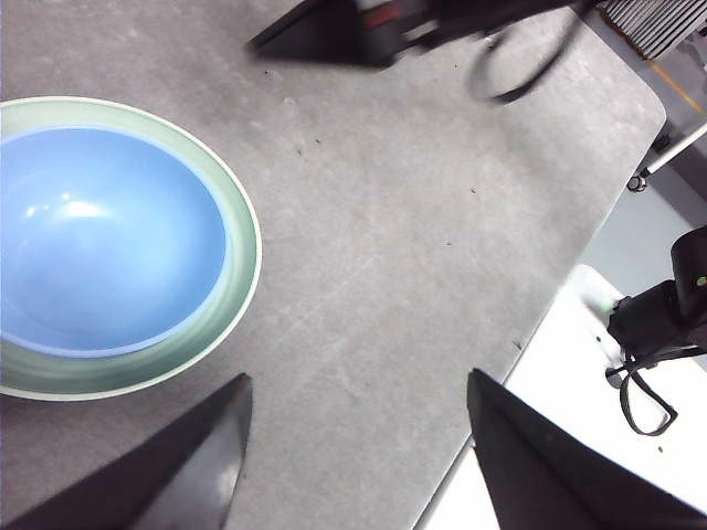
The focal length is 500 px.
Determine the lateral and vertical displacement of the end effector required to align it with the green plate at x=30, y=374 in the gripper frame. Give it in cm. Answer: 14.8 left / 5.2 down
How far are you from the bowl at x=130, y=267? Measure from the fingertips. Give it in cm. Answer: 21.8
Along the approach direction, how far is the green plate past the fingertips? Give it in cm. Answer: 8.7
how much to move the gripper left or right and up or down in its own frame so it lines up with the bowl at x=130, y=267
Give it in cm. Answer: 13.5 left / 3.3 down
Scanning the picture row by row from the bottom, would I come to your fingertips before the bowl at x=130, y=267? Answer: yes
